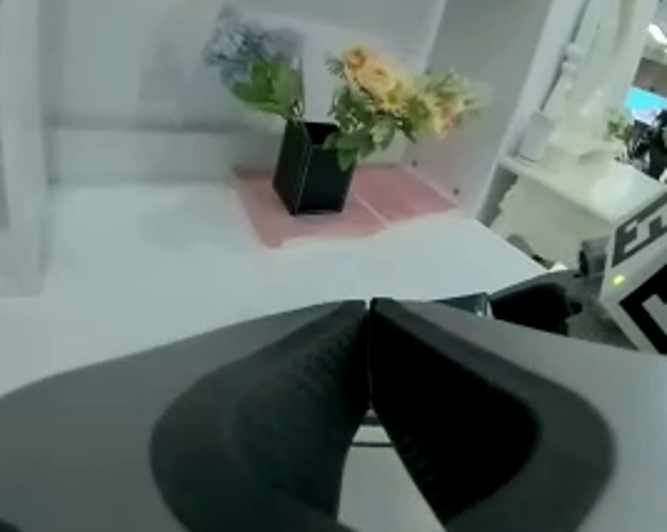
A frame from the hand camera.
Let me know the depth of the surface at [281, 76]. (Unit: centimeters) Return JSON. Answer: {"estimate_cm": 44.9}
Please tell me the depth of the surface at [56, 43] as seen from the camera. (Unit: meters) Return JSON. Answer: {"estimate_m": 0.380}
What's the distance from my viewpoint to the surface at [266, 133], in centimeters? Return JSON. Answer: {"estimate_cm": 61.9}
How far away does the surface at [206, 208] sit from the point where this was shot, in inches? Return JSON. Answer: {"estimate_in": 21.6}
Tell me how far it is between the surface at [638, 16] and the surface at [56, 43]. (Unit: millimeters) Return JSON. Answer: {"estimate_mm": 2292}
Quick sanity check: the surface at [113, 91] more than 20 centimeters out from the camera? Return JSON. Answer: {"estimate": true}
